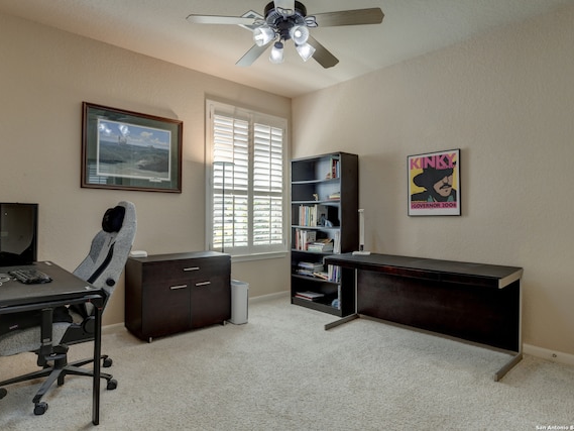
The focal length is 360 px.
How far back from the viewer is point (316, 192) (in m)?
4.61

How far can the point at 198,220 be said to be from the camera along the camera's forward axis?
4.08 meters

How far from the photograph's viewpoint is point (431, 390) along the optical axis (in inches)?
89.8

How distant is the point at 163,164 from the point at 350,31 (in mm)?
2221

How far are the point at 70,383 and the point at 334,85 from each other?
3.93 meters

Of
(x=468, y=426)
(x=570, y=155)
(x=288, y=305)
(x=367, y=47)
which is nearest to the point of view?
(x=468, y=426)

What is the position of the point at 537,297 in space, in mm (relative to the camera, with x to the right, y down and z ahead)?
(2018, 658, 2832)

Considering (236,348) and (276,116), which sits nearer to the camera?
(236,348)

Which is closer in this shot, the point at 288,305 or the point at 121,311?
the point at 121,311

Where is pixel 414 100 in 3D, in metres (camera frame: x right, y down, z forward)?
(1.30, -1.17, 3.63)

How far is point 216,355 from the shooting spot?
2.85 m

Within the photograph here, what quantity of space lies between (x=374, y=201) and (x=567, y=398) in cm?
235

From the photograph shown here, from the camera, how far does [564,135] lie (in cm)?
268

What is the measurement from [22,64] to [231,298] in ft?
8.88

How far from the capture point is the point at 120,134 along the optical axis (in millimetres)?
3506

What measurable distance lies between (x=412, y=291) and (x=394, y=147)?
1.49m

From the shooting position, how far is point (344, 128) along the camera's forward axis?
433 cm

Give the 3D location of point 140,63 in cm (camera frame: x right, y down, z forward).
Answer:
(-146, -152, 365)

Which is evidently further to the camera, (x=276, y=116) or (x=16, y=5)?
(x=276, y=116)

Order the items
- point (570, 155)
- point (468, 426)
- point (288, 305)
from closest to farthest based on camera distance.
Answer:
point (468, 426), point (570, 155), point (288, 305)

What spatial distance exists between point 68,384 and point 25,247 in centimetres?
118

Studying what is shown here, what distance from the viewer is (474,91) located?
10.4 feet

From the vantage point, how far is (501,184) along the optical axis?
3.01 m
